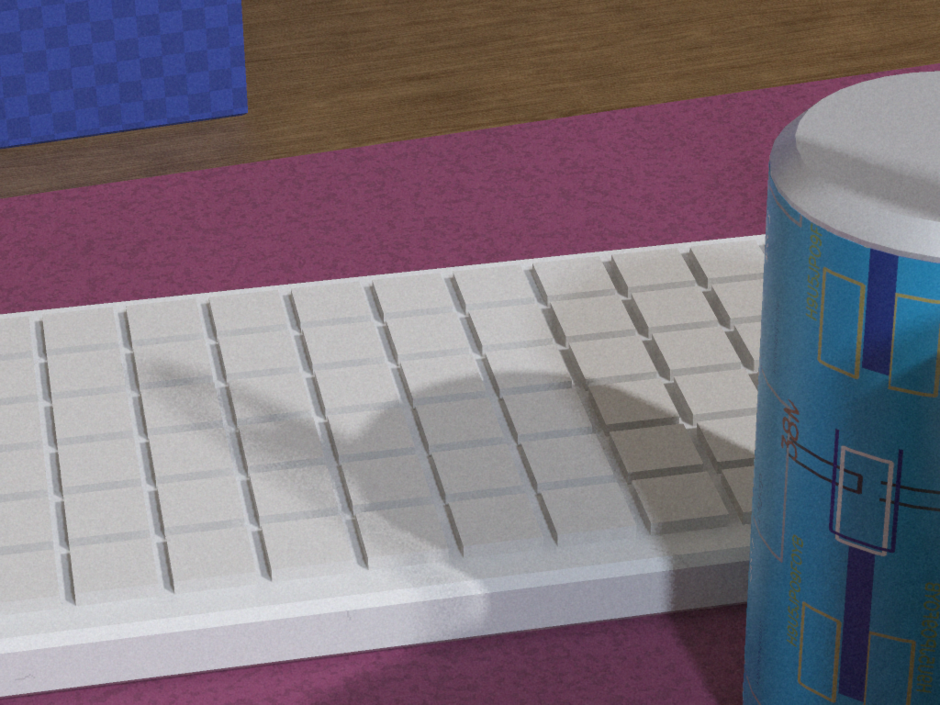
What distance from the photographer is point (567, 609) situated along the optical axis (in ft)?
1.73

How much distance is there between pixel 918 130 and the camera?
44.4 centimetres

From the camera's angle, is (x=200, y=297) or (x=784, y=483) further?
(x=200, y=297)

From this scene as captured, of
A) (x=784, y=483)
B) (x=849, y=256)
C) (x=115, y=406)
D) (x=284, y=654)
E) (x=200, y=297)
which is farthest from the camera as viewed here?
(x=200, y=297)

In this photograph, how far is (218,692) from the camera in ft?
1.69

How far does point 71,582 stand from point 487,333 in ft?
0.40

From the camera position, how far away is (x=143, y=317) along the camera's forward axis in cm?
60.6

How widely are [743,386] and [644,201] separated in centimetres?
12.3

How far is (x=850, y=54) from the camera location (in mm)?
2651

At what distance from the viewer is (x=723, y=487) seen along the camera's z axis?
1.797 feet

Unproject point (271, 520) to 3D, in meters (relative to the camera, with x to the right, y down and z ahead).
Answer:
(-0.040, 0.034, 0.536)

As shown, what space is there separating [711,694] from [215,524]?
10.5 cm

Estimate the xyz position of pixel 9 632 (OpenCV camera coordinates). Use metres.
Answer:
(-0.087, 0.053, 0.508)

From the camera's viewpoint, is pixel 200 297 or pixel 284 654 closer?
pixel 284 654

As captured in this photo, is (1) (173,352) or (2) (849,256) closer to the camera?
(2) (849,256)

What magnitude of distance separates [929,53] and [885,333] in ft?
7.47

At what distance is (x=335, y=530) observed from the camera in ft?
1.74

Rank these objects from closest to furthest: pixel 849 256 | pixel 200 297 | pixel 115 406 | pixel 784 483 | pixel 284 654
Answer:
1. pixel 849 256
2. pixel 784 483
3. pixel 284 654
4. pixel 115 406
5. pixel 200 297

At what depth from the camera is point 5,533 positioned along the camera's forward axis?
53.1 centimetres

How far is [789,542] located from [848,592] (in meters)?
0.01

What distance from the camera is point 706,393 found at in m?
0.57

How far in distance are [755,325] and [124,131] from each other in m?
1.97

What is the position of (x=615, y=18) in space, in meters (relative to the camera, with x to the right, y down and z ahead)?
(0.149, -0.341, 2.734)
